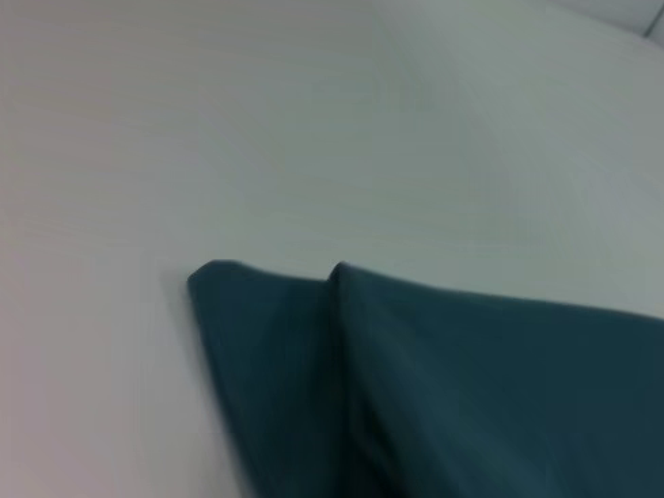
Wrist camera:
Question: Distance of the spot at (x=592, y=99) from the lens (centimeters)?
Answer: 79.9cm

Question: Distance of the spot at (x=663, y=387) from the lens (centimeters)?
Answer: 40.9cm

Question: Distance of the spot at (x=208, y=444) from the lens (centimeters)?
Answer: 26.8cm

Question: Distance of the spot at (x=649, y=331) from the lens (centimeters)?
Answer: 45.3cm

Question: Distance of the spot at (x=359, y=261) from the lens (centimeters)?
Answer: 39.1cm

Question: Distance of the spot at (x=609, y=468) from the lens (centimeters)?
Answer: 33.8cm

